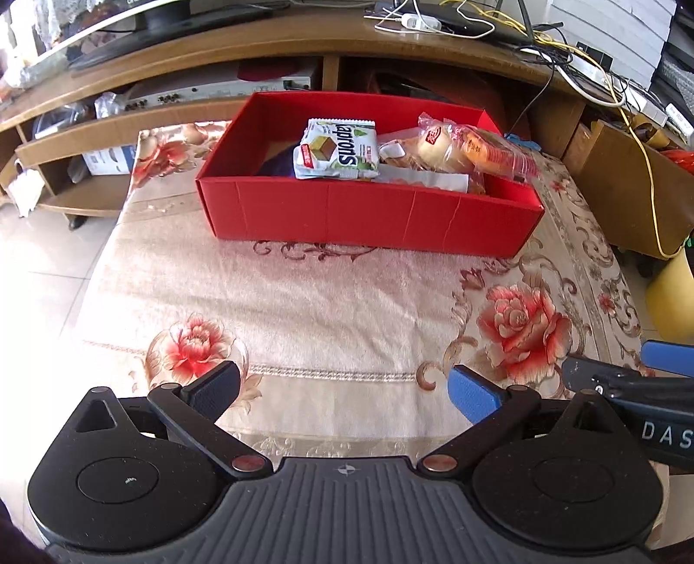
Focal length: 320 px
The scene depth at the spot at <523, 198> is twenty-five centimetres.
Measured from the camera, the closer of the spot at <175, 447> and the spot at <235, 404> is the spot at <175, 447>.
Checking the spot at <170, 353> against the spot at <476, 129>, the one with less depth is the spot at <170, 353>.
From the camera's viewpoint, the closer of the spot at <356, 152> and the spot at <614, 283> is the spot at <356, 152>.
